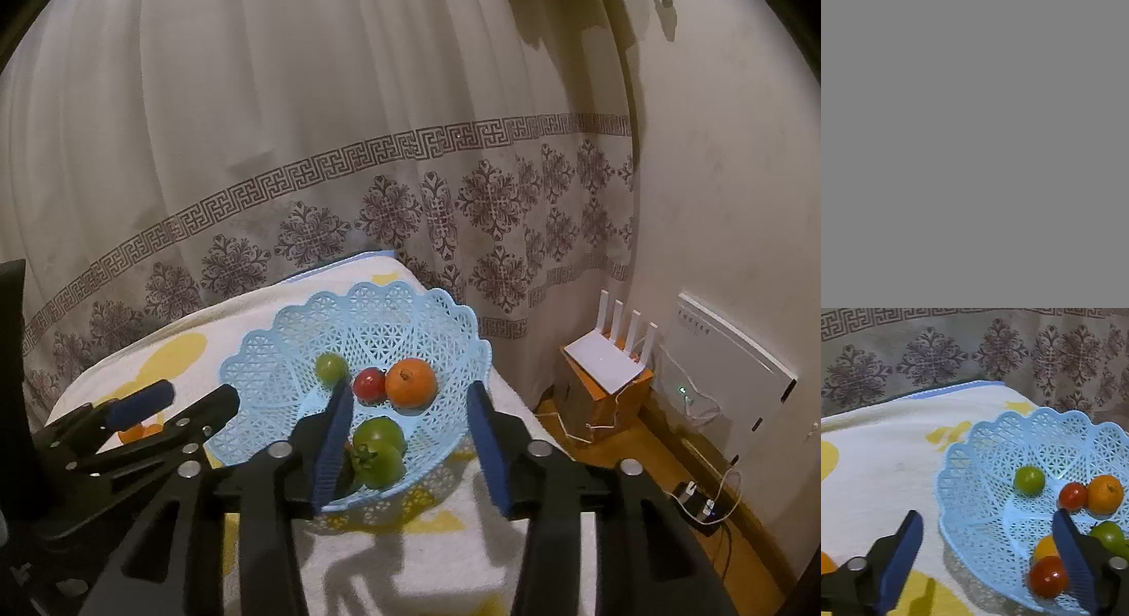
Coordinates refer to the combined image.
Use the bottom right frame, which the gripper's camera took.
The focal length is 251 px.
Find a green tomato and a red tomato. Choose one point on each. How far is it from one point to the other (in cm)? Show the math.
Green tomato: pixel (1029, 481), depth ~ 23.0 cm
Red tomato: pixel (1072, 496), depth ~ 21.8 cm
Gap across the image ~ 4.2 cm
Depth gap = 23.0 - 21.8 = 1.2 cm
Straight-line distance = sqrt(gap across the image**2 + depth gap**2) = sqrt(4.2**2 + 1.2**2) = 4.4 cm
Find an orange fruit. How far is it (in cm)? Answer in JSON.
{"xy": [1045, 547], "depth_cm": 17.1}
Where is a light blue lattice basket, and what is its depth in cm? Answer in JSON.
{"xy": [974, 465], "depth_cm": 23.4}
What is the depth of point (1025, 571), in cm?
17.8
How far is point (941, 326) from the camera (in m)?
0.434
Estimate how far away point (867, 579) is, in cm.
6.8
